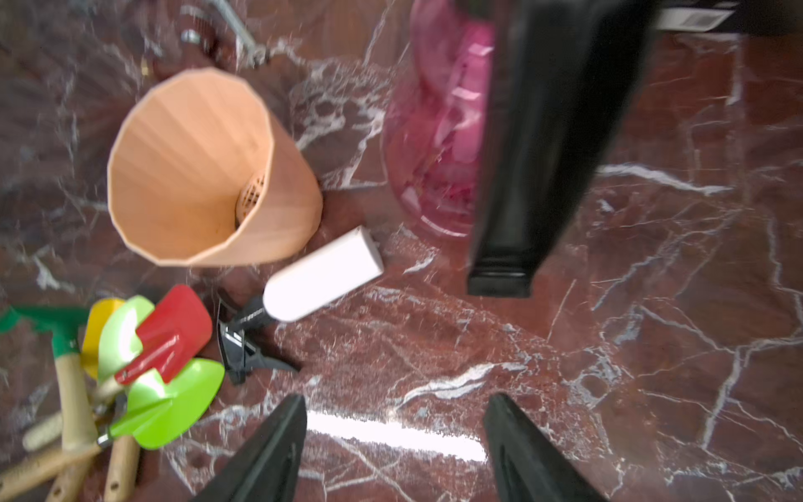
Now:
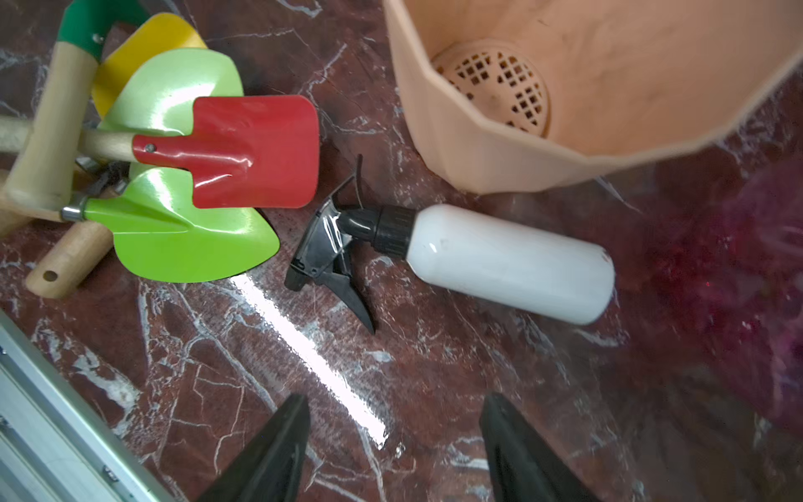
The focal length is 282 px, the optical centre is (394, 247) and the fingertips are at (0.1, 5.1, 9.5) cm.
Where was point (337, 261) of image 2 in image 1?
[246, 349]
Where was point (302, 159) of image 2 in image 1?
[198, 314]
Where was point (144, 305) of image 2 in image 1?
[176, 465]
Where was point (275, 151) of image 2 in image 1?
[184, 322]
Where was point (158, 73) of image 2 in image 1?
[110, 334]
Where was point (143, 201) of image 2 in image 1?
[139, 404]
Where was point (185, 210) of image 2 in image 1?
[165, 390]
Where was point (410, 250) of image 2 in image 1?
[269, 312]
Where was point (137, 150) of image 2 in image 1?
[119, 380]
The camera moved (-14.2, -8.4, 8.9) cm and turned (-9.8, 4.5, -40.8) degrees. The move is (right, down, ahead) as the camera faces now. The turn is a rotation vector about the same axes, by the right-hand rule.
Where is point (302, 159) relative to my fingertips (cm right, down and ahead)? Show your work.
Same point in image 1: (198, 314)
Lens distortion: small
Corrected for the turn = (198, 314) rotated by (9.8, -4.5, 40.8) degrees = (182, 109)
Parallax in x = 182 - 302 = -120 px
Pixels from centre = 182 - 394 = -212 px
Depth = (focal length × move right - pixels from centre × move ahead) / parallax = (282 × (-14.2) - (-212) × 8.9) / (-120) = (-4004.4 - (-1886.8)) / (-120) = -2117.6 / (-120) = 17.6 cm
Right of the camera ≈ -5.7 cm
Down from the camera ≈ -5.1 cm
From the fingertips = (right, down, depth) - fingertips = (-5.7, -5.1, 17.6) - (0.1, 5.1, 9.5) = (-5.8, -10.2, 8.1) cm
Between the fingers? no
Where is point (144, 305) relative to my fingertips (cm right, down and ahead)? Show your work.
Same point in image 1: (176, 465)
Lens distortion: small, but non-square pixels can throw off triangulation
Depth ≈ 20.7 cm
Right of the camera ≈ -18.4 cm
Down from the camera ≈ 4.0 cm
From the fingertips = (right, down, depth) - fingertips = (-18.4, 4.0, 20.7) - (0.1, 5.1, 9.5) = (-18.5, -1.1, 11.2) cm
Between the fingers? no
